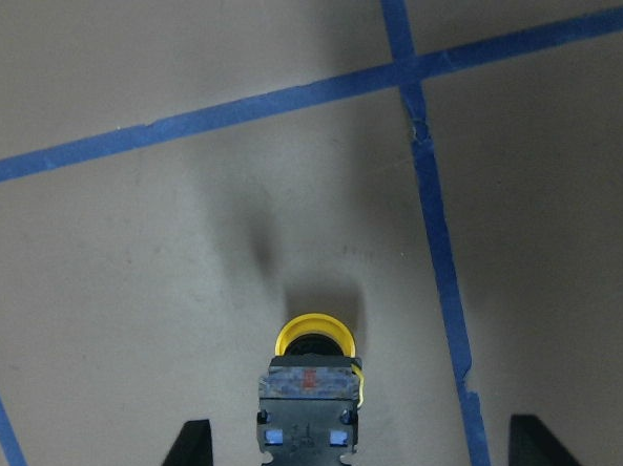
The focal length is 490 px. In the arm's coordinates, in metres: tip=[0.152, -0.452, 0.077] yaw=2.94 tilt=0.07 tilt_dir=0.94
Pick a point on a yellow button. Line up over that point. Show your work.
Yellow button: at (308, 394)
Where the gripper would land: (355, 411)
Error right in the picture ≈ -0.017 m
Error up in the picture ≈ 0.005 m
Picture right, in the arm's axes = (cos(yaw), sin(yaw)) = (cos(2.94), sin(2.94)) = (-0.980, 0.200)
Picture up, in the arm's axes = (-sin(yaw), cos(yaw)) = (-0.200, -0.980)
Move = error right · picture right + error up · picture up = -0.017 · (-0.980, 0.200) + 0.005 · (-0.200, -0.980) = (0.016, -0.008) m
Goal = tip + move = (0.152, -0.452) + (0.016, -0.008) = (0.168, -0.460) m
Length of the move = √(0.016² + (-0.008)²) = 0.018 m
Lined up before moving (within 0.02 m)? 0.018 < 0.02, so yes
